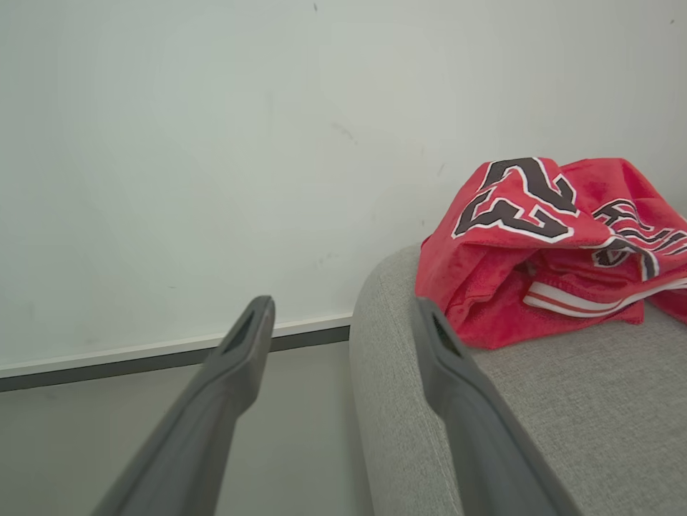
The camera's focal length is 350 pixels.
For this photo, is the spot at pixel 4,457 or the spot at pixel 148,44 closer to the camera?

spot at pixel 148,44

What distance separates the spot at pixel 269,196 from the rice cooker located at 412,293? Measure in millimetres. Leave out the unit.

rice cooker not visible

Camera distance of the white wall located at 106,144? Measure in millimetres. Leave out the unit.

528

